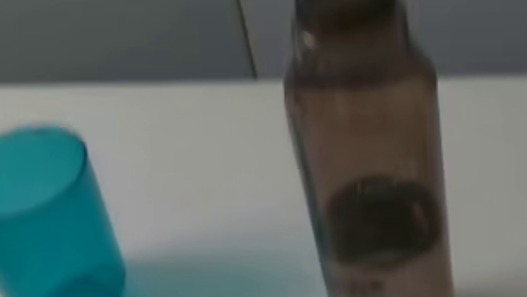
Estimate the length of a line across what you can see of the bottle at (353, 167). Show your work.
Actual size ≈ 6.1 cm
Endpoints: (301, 172), (442, 160)
Apparent size = sqrt((442 - 301)^2 + (172 - 160)^2) = 142 px
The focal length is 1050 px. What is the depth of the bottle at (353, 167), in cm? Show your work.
Distance = focal length * actual size / apparent size = 1050 * 6.1 / 142 = 45.1 cm
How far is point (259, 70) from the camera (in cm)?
89.9
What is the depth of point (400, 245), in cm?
47.1
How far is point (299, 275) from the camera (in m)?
0.603
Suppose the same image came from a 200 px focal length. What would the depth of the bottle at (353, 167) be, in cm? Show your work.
Distance = focal length * actual size / apparent size = 200 * 6.1 / 142 = 8.6 cm
